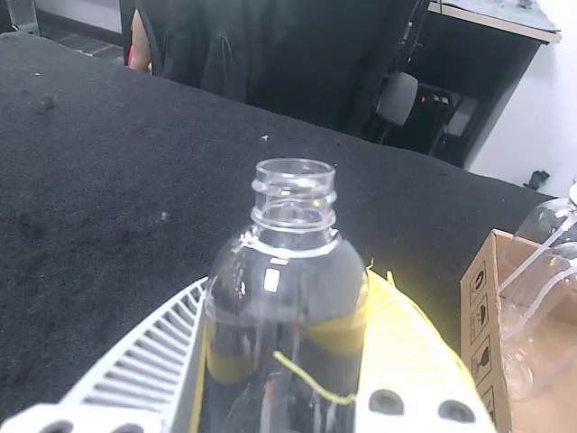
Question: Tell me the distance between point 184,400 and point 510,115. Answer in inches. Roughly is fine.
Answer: Roughly 70 inches

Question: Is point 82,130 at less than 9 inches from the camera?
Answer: No

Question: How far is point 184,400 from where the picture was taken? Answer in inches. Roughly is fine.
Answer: Roughly 3 inches

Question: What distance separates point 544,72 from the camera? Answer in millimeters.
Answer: Roughly 1469 millimeters

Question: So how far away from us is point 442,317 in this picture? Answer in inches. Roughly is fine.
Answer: Roughly 11 inches

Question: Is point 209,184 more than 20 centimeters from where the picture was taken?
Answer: Yes

